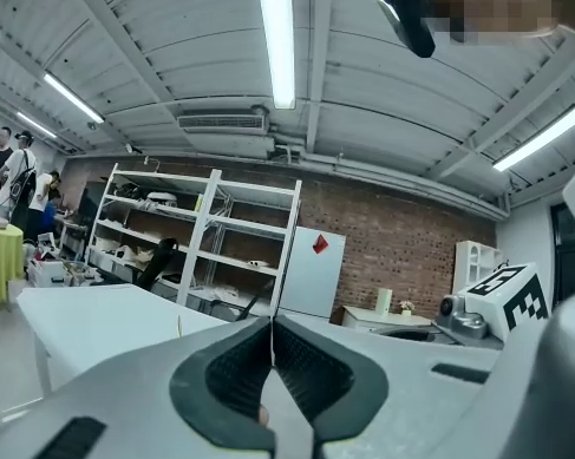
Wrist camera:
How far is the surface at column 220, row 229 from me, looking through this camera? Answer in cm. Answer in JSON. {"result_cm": 240.8}
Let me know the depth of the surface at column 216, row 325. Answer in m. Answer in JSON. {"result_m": 0.710}
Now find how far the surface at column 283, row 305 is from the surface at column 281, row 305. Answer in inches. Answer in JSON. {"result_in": 0.9}
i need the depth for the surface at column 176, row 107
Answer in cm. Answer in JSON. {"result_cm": 197.4}
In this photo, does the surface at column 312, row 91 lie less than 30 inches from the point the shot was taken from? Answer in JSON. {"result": false}
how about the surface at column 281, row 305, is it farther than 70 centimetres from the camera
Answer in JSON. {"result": true}
